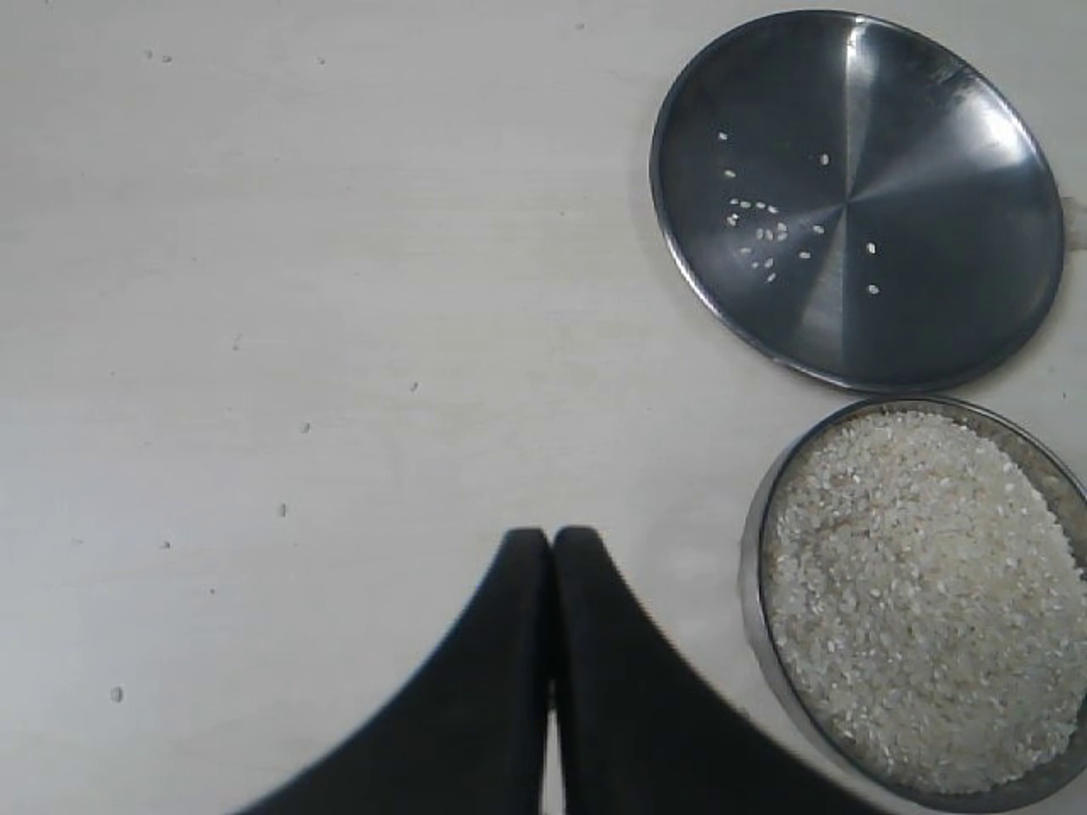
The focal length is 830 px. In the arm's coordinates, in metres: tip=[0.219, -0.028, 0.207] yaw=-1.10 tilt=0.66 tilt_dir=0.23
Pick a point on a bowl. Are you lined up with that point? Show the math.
Bowl: at (1065, 496)
Going straight down, the gripper lands at: (441, 602)
Gap right in the image ~ 0.228 m
Gap up in the image ~ 0.041 m
Image right, in the arm's axes = (cos(yaw), sin(yaw)) = (cos(-1.10), sin(-1.10)) = (0.454, -0.891)
Image up, in the arm's axes = (-sin(yaw), cos(yaw)) = (0.891, 0.454)
Move = gap right * image right + gap up * image up = 0.228 * (0.454, -0.891) + 0.041 * (0.891, 0.454) = (0.140, -0.185) m
New position = tip + move = (0.219, -0.028) + (0.140, -0.185) = (0.359, -0.213) m
Length of the move = sqrt(0.140**2 + (-0.185)**2) = 0.232 m
Lined up (within 0.02 m)? 0.232 >= 0.02, so no
